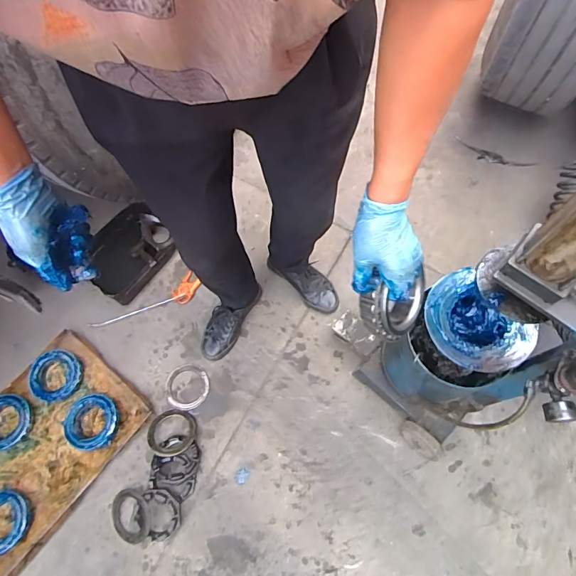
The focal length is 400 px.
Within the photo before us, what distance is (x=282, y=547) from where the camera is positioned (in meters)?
0.96

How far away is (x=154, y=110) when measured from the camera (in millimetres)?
466

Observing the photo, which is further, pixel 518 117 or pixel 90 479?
pixel 518 117

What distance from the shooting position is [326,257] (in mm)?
1248

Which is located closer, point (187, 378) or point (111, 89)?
point (111, 89)

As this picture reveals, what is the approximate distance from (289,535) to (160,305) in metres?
0.71

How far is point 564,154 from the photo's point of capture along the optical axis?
1.35 metres

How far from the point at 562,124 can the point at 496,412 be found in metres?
1.02

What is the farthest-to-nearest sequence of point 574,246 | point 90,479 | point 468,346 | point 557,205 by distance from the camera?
1. point 557,205
2. point 90,479
3. point 468,346
4. point 574,246

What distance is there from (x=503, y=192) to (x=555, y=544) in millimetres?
1009

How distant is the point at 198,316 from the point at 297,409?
1.305 ft

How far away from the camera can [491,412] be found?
3.495 feet

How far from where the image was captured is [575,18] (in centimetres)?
87.0

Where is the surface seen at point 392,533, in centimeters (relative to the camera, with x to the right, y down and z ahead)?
(24.9, 58.4, 95.2)

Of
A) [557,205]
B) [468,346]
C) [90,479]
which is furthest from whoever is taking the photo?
[557,205]

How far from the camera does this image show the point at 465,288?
0.72 meters

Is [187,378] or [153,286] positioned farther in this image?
[153,286]

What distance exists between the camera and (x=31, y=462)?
107.0 cm

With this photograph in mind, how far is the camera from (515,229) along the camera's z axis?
1.28 metres

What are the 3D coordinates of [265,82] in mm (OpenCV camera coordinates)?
(-16, -147, 287)

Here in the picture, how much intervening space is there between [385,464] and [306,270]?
0.55 m

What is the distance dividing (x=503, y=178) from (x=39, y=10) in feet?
4.77

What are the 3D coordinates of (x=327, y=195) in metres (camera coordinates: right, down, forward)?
(0.072, -0.168, 0.729)
